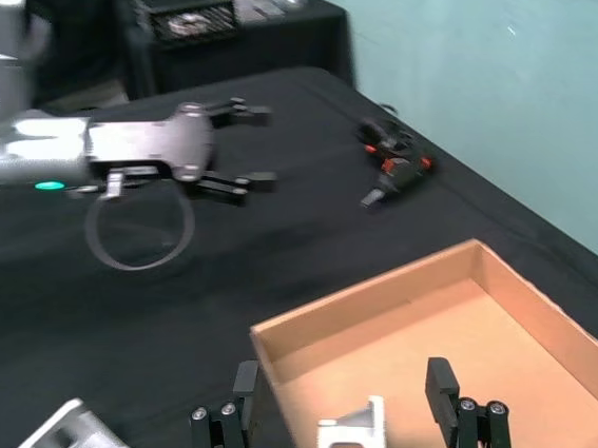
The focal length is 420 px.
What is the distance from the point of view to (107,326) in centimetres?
35.0

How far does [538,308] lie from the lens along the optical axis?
0.979ft

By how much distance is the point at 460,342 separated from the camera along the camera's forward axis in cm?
31.4

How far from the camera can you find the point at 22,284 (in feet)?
1.30

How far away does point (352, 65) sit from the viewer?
3.958 ft

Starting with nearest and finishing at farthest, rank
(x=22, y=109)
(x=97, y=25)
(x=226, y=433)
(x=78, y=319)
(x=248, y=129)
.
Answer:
(x=226, y=433) → (x=22, y=109) → (x=78, y=319) → (x=248, y=129) → (x=97, y=25)

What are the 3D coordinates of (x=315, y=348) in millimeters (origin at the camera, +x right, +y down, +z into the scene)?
(13, 95, 317)

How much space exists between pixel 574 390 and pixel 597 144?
473 millimetres

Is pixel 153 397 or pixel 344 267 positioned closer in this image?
pixel 153 397

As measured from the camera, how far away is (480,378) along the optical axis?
0.29 meters

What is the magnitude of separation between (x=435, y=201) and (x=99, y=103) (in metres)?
2.10

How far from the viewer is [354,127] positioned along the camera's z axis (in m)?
0.59

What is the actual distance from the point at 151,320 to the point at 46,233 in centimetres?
19.1

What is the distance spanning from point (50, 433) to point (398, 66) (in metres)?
0.99

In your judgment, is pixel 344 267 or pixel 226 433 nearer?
pixel 226 433

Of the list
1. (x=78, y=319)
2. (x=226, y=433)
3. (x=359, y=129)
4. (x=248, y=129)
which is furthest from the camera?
(x=248, y=129)

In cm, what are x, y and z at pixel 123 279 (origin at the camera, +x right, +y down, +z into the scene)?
(-16.3, 5.2, 39.1)

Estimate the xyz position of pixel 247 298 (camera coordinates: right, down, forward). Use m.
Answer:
(-0.045, 0.065, 0.362)

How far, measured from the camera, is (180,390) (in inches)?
11.80

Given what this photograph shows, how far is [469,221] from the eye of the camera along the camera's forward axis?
1.374ft

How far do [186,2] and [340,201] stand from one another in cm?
85.3

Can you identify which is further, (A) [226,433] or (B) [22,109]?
(B) [22,109]

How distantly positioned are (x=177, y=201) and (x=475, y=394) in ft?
1.17
